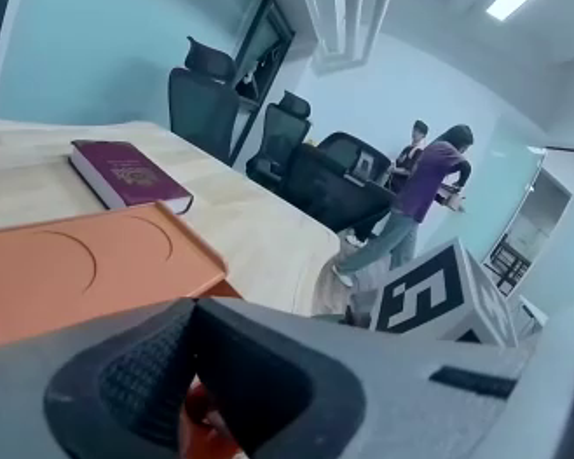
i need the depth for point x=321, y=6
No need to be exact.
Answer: ~188 cm.
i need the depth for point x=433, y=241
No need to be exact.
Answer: ~386 cm.
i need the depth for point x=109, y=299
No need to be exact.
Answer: ~19 cm.
